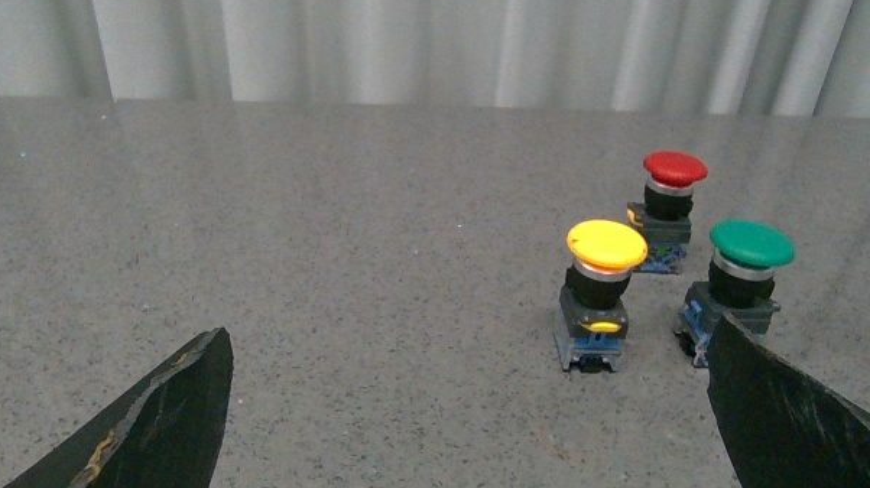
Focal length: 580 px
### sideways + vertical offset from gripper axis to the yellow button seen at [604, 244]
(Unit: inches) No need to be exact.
Go 3 inches to the right and 3 inches down.

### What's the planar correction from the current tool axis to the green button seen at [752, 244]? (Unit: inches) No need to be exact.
The alignment correction needed for the green button seen at [752, 244] in the end effector's frame is 6 inches to the right and 3 inches down.

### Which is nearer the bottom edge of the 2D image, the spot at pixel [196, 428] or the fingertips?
The spot at pixel [196, 428] is closer to the bottom edge than the fingertips.

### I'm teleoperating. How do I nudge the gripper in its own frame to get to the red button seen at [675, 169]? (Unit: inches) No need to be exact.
The TCP reaches the red button seen at [675, 169] after a tool-frame translation of 6 inches to the right, 3 inches down and 10 inches forward.

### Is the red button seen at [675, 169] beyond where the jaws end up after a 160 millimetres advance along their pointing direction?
Yes

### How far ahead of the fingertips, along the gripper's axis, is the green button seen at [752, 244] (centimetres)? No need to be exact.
Roughly 15 centimetres.

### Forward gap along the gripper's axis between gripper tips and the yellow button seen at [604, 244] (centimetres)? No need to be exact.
Close to 16 centimetres.

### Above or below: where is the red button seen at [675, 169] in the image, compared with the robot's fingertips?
The red button seen at [675, 169] appears above the robot's fingertips in the image.

